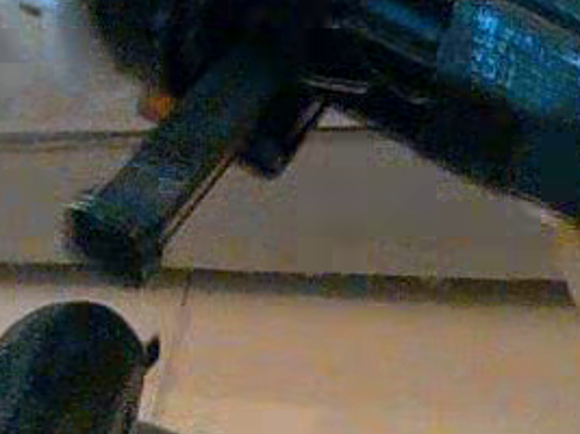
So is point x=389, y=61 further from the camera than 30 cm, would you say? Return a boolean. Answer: false
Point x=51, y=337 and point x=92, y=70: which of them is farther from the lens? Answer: point x=92, y=70
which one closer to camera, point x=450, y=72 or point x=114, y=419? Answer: point x=114, y=419
